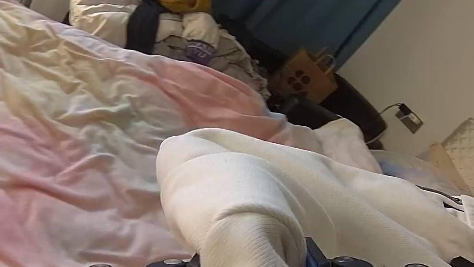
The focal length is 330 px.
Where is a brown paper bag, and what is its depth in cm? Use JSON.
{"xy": [306, 76], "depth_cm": 181.0}
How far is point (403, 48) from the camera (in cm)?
185.2
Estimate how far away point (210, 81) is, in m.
0.71
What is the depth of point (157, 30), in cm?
111.2
